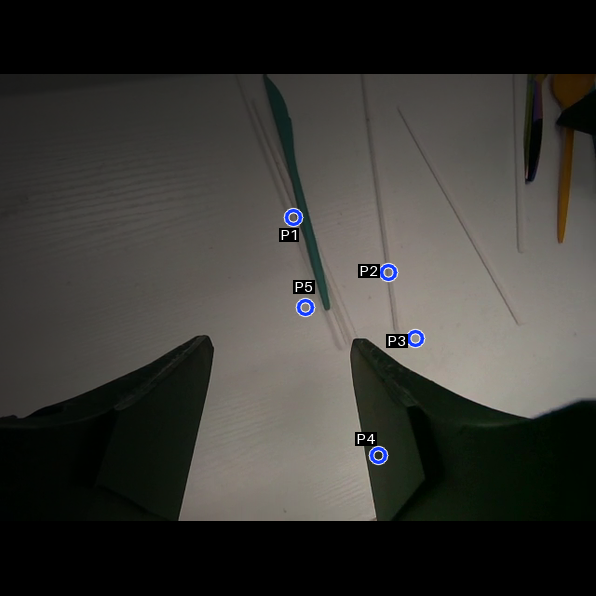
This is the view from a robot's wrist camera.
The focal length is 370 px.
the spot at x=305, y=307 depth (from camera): 29.6 cm
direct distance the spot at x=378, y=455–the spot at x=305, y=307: 19.6 cm
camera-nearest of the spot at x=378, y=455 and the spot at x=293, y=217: the spot at x=378, y=455
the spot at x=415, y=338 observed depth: 32.2 cm
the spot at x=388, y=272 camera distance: 31.1 cm
